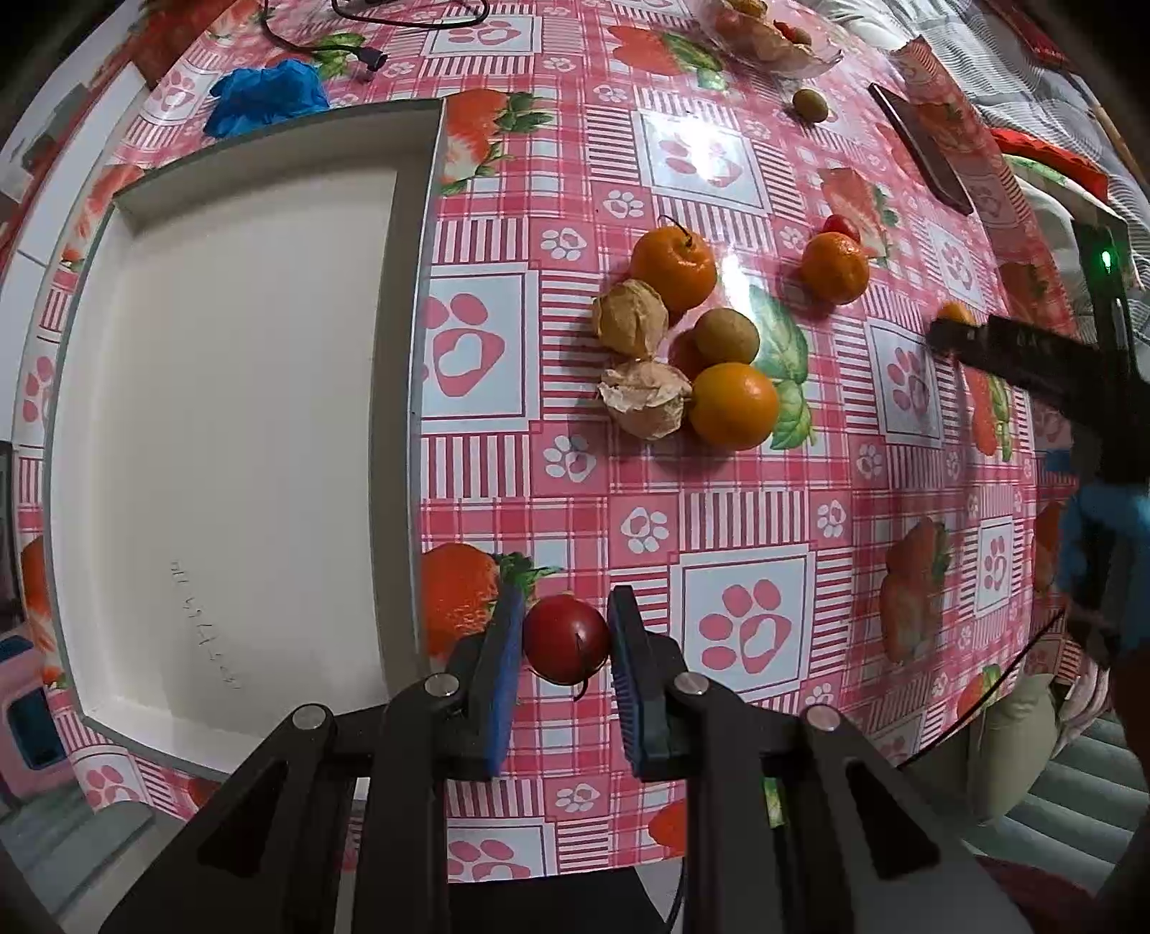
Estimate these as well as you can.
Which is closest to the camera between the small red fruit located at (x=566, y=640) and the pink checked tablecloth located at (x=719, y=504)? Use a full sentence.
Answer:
For the small red fruit located at (x=566, y=640) versus the pink checked tablecloth located at (x=719, y=504), closer to the camera is the small red fruit.
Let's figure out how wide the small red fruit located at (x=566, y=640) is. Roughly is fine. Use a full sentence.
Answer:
The real-world width of the small red fruit located at (x=566, y=640) is close to 2 cm.
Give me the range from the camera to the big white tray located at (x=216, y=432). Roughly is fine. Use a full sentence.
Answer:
In camera coordinates, the big white tray located at (x=216, y=432) has a depth of 15 cm.
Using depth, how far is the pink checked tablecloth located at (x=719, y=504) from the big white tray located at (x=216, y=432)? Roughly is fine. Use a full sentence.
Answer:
The distance separating the pink checked tablecloth located at (x=719, y=504) and the big white tray located at (x=216, y=432) is roughly 22 cm.
